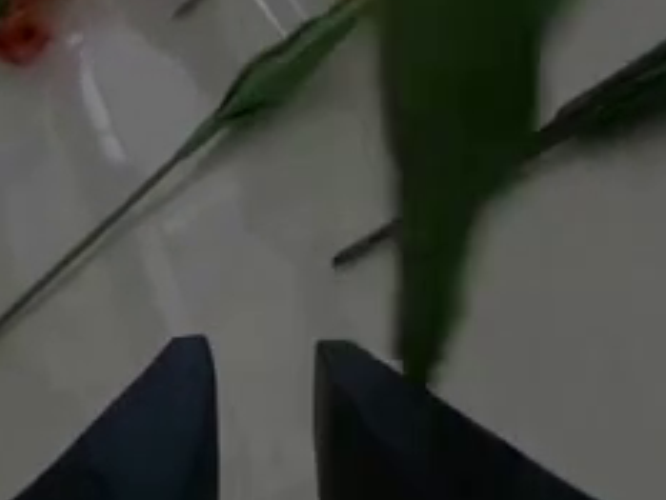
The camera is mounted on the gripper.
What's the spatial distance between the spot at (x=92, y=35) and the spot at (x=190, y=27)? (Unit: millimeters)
80 millimeters
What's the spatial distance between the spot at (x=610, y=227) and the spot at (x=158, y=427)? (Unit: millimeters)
292 millimeters
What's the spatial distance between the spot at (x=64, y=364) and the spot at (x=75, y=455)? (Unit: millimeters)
349 millimeters
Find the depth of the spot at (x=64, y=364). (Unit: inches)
16.0 inches
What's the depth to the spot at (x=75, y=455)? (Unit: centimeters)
7.3 centimeters
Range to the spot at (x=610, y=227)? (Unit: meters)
0.348 meters
